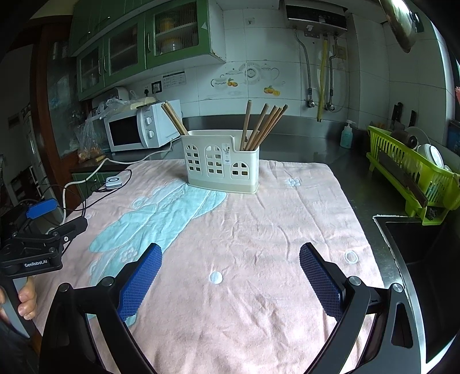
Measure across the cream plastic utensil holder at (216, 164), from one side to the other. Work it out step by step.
True span ≈ 15.8 cm
Edges: (219, 130), (219, 190)
Span in pixels = 190 - 130 = 60 px
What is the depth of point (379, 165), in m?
0.476
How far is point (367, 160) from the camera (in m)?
0.667
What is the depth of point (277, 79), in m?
0.881
